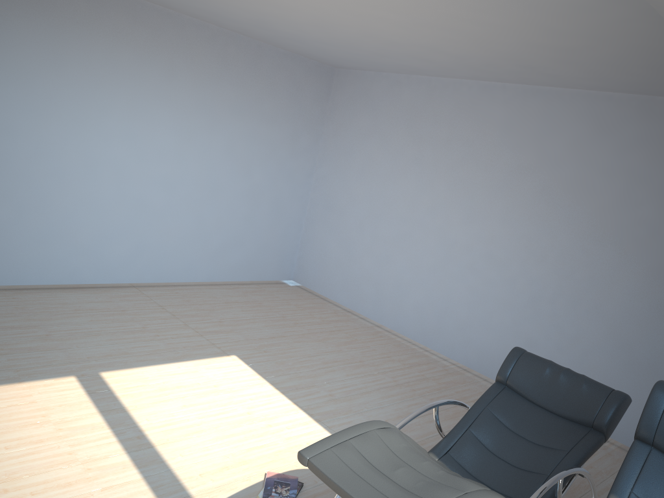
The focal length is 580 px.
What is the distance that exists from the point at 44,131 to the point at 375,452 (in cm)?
441

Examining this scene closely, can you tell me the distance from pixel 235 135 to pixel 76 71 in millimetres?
1880

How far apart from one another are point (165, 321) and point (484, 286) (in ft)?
10.5

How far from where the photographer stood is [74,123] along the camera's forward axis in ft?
17.9

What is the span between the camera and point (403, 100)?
21.9 feet

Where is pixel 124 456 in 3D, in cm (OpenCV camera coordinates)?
(-120, 120, 331)

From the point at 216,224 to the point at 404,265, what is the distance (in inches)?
89.6

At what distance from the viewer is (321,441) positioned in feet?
8.40

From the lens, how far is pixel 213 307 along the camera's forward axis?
626 centimetres

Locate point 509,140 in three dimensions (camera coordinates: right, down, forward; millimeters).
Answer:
(1772, -1081, 5725)

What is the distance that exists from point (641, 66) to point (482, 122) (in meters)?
2.11

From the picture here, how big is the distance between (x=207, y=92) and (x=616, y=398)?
4.98m

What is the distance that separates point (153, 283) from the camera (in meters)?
6.51

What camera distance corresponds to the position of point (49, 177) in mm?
5443

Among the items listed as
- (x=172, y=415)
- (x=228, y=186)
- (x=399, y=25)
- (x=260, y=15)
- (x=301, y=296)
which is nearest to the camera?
(x=172, y=415)

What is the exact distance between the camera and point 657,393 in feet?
8.54

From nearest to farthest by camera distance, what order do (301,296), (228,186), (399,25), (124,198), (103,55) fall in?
1. (399,25)
2. (103,55)
3. (124,198)
4. (228,186)
5. (301,296)

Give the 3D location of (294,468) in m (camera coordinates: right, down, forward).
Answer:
(-0.23, 1.36, 3.56)

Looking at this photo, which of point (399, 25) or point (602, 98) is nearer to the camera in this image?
point (399, 25)

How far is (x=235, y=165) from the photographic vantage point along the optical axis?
683cm

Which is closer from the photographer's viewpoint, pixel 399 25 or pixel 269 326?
pixel 399 25

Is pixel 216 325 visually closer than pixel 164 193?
Yes

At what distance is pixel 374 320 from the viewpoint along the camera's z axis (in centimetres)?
691
